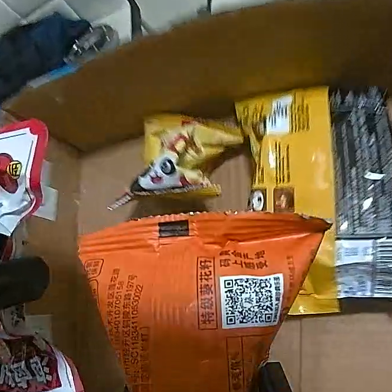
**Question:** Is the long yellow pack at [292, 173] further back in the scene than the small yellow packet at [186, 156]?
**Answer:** No

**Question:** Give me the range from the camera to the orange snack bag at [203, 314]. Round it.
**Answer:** About 8cm

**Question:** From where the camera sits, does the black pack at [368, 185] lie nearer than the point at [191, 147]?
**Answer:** Yes

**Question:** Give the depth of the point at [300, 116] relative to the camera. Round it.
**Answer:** About 23cm

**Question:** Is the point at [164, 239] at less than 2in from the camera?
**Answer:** No

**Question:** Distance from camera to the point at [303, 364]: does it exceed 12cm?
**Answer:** Yes

